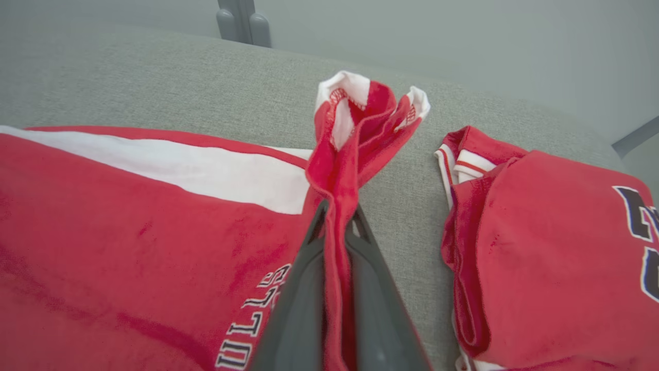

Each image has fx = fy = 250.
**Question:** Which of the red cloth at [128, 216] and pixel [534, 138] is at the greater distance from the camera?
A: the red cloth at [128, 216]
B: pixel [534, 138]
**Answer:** B

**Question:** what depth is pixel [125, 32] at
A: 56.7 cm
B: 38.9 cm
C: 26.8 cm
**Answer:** C

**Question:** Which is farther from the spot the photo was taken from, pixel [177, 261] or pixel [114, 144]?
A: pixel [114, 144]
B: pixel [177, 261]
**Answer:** A

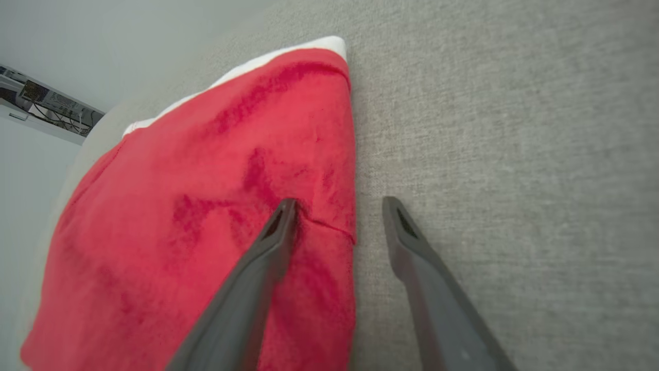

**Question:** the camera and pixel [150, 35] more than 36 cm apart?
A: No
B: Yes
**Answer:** B

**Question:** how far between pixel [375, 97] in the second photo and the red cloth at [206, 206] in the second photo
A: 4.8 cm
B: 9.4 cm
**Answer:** B

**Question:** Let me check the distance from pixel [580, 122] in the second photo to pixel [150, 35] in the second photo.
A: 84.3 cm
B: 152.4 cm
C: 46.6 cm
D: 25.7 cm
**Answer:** A

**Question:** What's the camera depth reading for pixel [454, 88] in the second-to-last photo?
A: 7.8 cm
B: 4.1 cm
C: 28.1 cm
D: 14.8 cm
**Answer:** C

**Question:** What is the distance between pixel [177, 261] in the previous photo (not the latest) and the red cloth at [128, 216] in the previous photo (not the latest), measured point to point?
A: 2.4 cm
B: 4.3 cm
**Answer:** B

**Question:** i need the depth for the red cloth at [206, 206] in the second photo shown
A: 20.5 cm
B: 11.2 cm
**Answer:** B

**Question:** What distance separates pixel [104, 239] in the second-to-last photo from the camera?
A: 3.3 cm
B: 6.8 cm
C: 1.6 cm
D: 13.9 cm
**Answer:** D

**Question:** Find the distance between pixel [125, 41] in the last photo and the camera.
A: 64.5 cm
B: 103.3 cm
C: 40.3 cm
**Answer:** A

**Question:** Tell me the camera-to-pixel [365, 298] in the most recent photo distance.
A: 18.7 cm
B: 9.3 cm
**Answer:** B

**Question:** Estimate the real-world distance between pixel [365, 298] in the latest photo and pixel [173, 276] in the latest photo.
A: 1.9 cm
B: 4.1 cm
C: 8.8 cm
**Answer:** C

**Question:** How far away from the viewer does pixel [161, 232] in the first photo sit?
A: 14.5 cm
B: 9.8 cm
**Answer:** A

